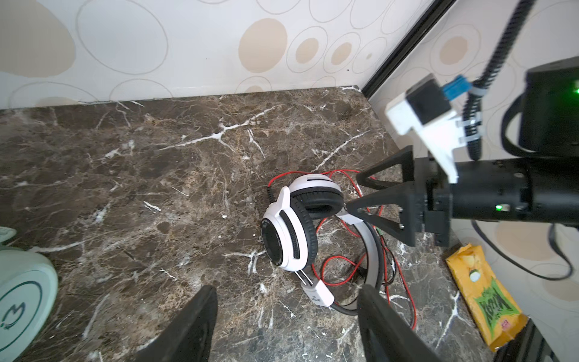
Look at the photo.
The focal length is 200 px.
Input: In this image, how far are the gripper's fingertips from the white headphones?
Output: 213 mm
